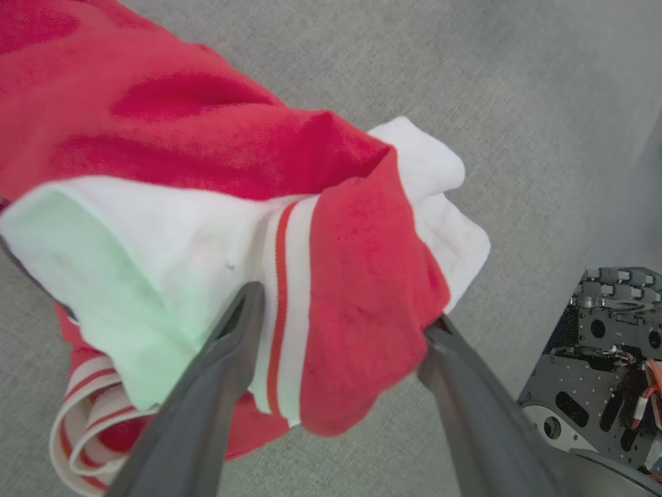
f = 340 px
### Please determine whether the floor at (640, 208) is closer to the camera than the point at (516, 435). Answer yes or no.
No

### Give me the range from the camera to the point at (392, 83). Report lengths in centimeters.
18.7cm

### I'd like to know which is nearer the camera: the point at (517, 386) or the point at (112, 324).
The point at (112, 324)

